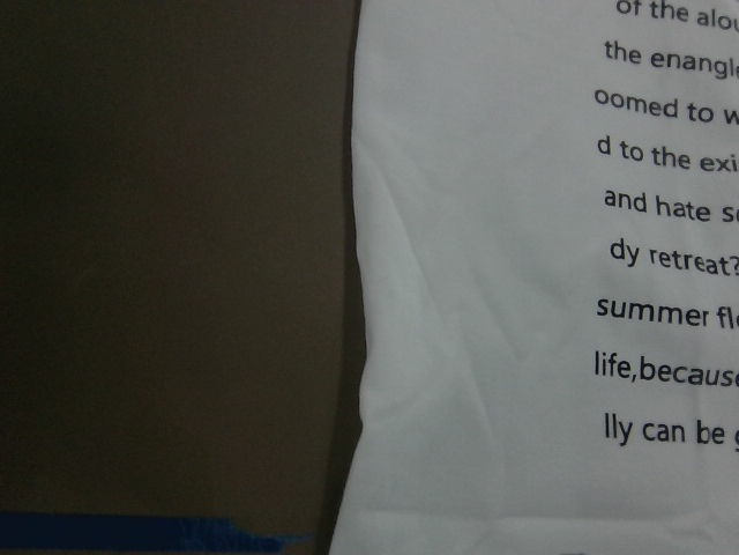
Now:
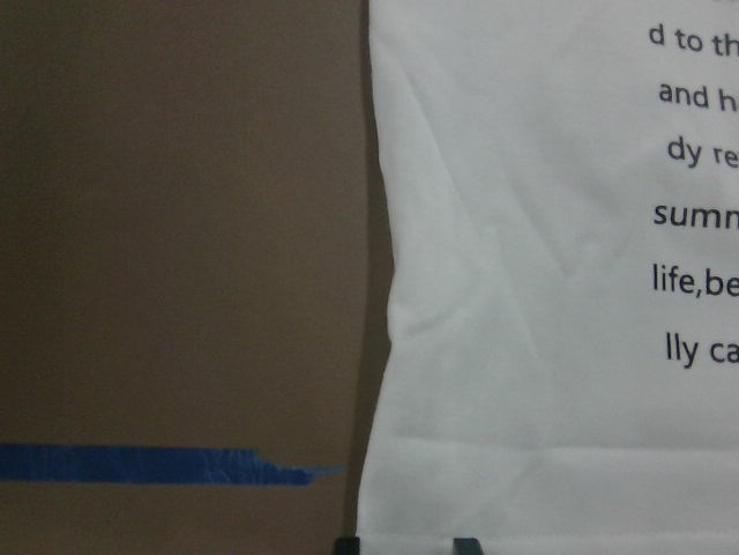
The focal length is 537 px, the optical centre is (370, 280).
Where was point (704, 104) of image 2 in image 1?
[643, 209]
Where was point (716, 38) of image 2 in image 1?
[655, 150]
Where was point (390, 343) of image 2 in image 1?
[362, 424]
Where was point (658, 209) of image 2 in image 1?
[601, 302]
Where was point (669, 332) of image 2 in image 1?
[607, 413]
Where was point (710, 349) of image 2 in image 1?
[643, 429]
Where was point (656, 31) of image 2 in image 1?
[603, 142]
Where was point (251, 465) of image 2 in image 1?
[225, 533]
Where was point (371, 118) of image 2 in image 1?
[350, 211]
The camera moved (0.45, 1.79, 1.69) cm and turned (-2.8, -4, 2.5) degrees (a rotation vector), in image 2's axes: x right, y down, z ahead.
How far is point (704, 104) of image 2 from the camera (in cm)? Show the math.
Same point in image 1: (643, 209)
Lens distortion: small
With the camera's turn undone = (643, 209) rotated by (2.8, 4, -2.5) degrees = (690, 165)
Shift in y = 165 - 104 = 61 px
Pixels from centre = 165 - 280 = -115 px
Depth = (focal length · move down - pixels from centre · move ahead) / shift = (537 · 1.79 - (-115) · 1.69) / 61 = (961.23 - (-194.35)) / 61 = 1155.58 / 61 = 18.9 cm
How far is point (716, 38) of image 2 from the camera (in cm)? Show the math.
Same point in image 1: (655, 150)
Lens distortion: small
With the camera's turn undone = (655, 150) rotated by (2.8, 4, -2.5) degrees = (703, 102)
Shift in y = 102 - 38 = 64 px
Pixels from centre = 102 - 280 = -178 px
Depth = (focal length · move down - pixels from centre · move ahead) / shift = (537 · 1.79 - (-178) · 1.69) / 64 = (961.23 - (-300.82)) / 64 = 1262.05 / 64 = 19.7 cm
